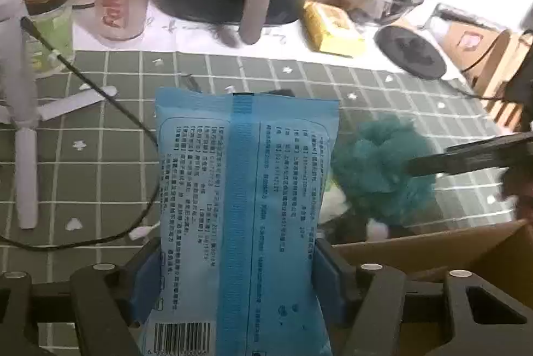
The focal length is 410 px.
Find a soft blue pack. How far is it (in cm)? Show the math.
Pixel: (243, 205)
Endpoints: (160, 223), (315, 233)
Apparent size = sqrt((315 - 160)**2 + (233 - 223)**2) = 155 px
Physical size ~ 5.2 cm
Distance from the camera = focal length * physical size / apparent size = 410 * 5.2 / 155 = 13.8 cm
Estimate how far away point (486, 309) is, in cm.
7.8
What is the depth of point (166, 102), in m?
0.142
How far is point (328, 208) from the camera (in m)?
0.446
